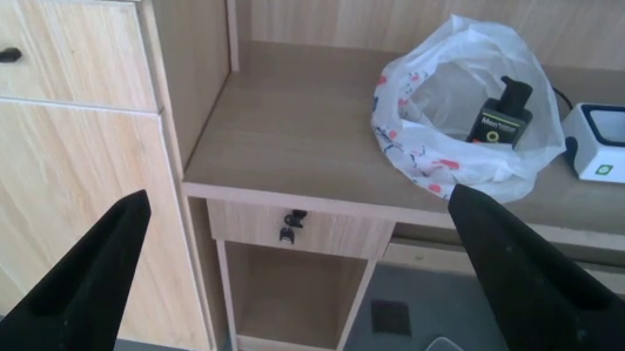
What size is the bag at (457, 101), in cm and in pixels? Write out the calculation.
Actual span ≈ 25.3 cm
Edge pixels: (417, 48), (526, 192)
Span in the image = √((526 - 417)² + (192 - 48)²) = 181 px
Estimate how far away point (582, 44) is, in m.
0.69
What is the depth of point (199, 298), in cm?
72.4
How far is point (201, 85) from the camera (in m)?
0.54
